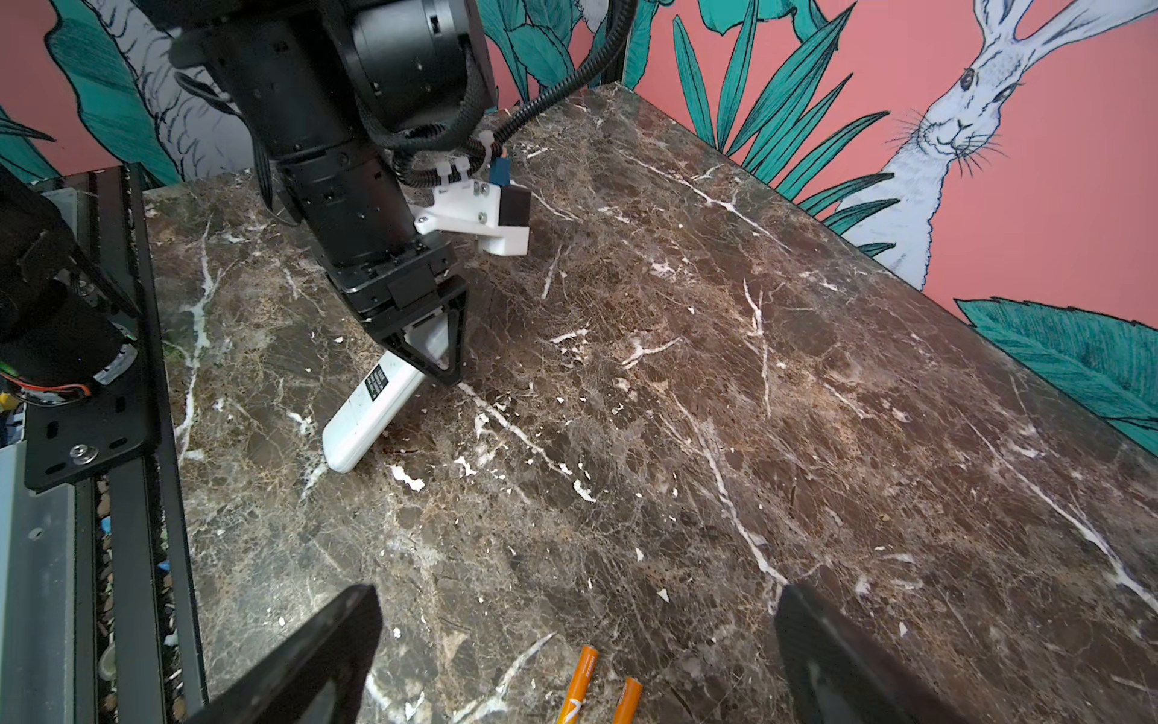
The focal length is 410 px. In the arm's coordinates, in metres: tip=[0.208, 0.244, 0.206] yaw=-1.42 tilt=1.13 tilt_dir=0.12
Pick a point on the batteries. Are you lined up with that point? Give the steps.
Batteries: at (579, 683)
Going straight down, the gripper lands at: (544, 674)
Error right in the image ~ 0.020 m
Error up in the image ~ -0.005 m
Image right, in the arm's axes = (cos(yaw), sin(yaw)) = (cos(-1.42), sin(-1.42)) = (0.150, -0.989)
Image up, in the arm's axes = (-sin(yaw), cos(yaw)) = (0.989, 0.150)
Move = error right * image right + error up * image up = 0.020 * (0.150, -0.989) + (-0.005) * (0.989, 0.150) = (-0.002, -0.021) m
Target = tip + move = (0.208, 0.244) + (-0.002, -0.021) = (0.206, 0.223) m
Distance to move = sqrt((-0.002)**2 + (-0.021)**2) = 0.021 m
Lined up (within 0.02 m)? 0.021 >= 0.02, so no
